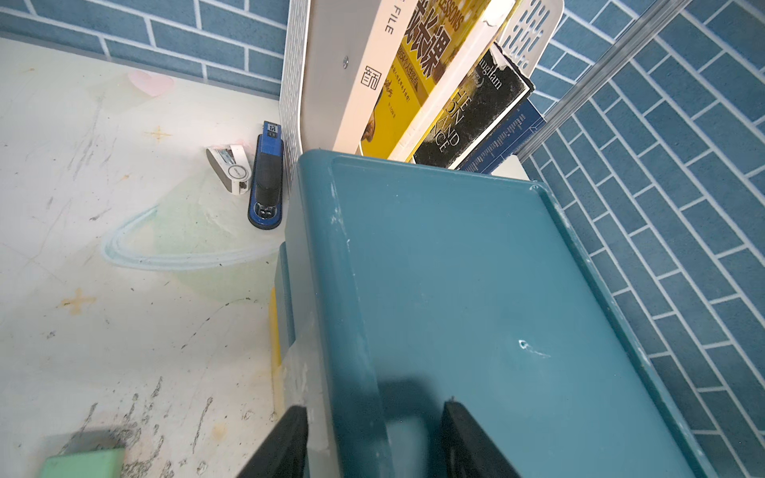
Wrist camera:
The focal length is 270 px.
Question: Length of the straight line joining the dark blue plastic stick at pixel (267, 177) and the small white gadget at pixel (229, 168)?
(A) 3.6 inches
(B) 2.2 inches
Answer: (B) 2.2 inches

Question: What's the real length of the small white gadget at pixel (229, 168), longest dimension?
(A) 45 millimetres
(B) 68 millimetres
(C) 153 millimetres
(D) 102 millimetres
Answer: (B) 68 millimetres

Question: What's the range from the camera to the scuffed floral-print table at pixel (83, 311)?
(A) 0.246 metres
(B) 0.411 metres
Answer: (A) 0.246 metres

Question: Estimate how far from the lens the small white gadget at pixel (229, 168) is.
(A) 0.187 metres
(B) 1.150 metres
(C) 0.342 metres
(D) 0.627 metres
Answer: (C) 0.342 metres

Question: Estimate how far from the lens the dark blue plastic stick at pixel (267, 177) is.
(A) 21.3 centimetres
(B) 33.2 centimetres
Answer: (B) 33.2 centimetres

